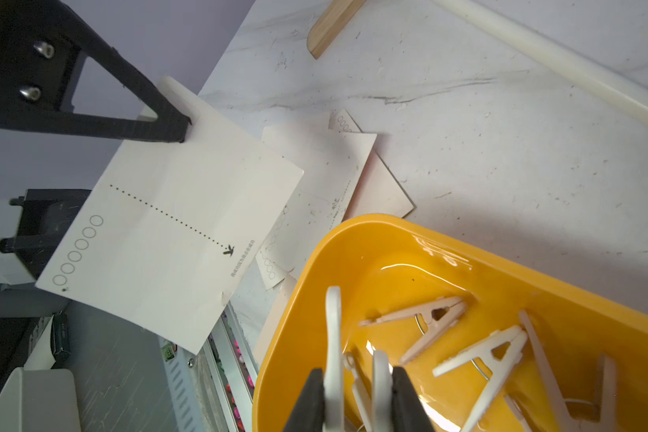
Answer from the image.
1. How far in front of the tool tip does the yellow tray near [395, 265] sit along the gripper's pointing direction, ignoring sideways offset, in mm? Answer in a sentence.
The forward offset of the yellow tray near [395, 265] from the gripper's fingertips along the tool axis is 112 mm.
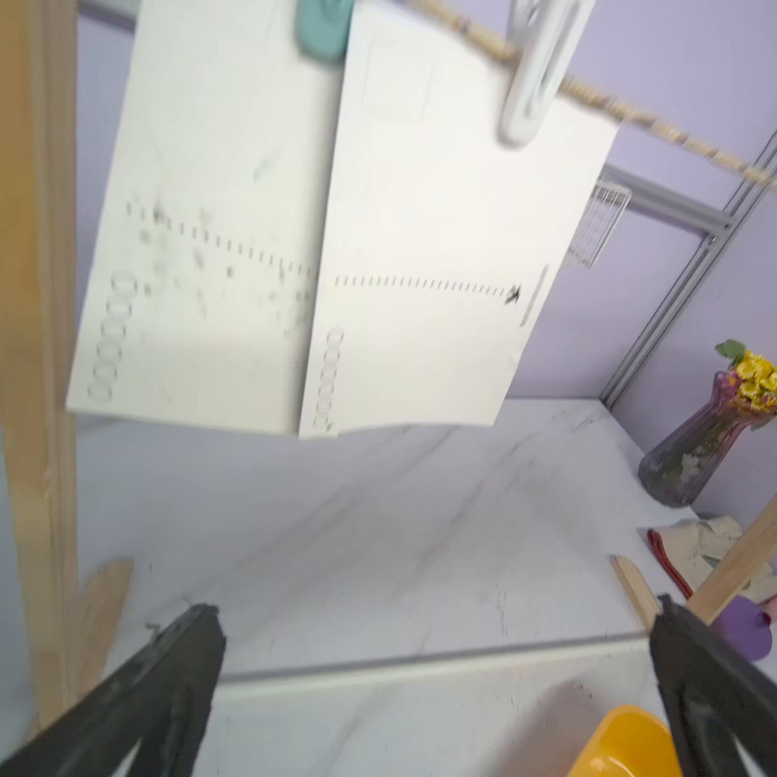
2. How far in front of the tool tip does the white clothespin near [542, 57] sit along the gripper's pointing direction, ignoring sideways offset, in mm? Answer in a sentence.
The forward offset of the white clothespin near [542, 57] from the gripper's fingertips along the tool axis is 89 mm.
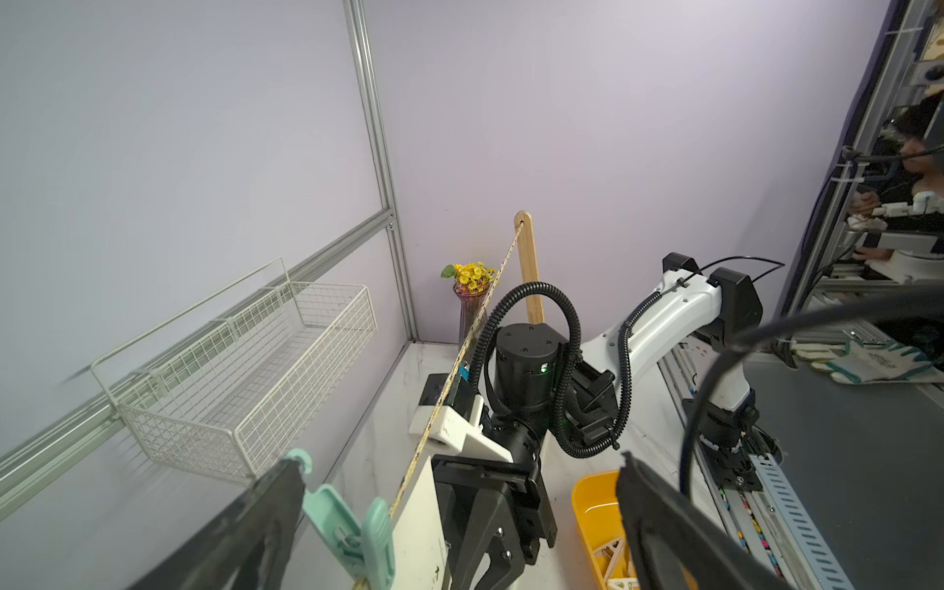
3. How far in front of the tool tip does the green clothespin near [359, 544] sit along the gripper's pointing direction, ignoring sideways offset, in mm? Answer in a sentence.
The forward offset of the green clothespin near [359, 544] from the gripper's fingertips along the tool axis is 16 mm.
